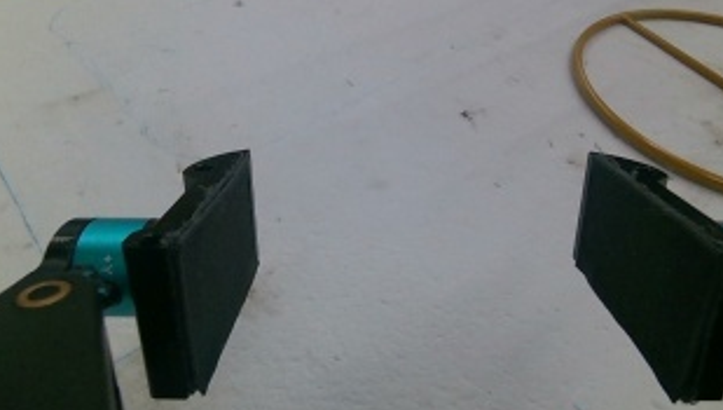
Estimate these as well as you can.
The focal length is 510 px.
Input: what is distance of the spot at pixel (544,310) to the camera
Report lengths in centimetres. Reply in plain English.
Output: Approximately 17.6 cm.
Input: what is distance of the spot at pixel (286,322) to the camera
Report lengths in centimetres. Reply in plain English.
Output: Approximately 16.9 cm.
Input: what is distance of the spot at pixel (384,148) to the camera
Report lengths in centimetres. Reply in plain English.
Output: Approximately 22.7 cm.
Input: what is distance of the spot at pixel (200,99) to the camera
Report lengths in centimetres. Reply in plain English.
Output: Approximately 24.6 cm.
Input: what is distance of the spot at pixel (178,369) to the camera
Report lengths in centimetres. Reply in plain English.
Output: Approximately 7.9 cm.
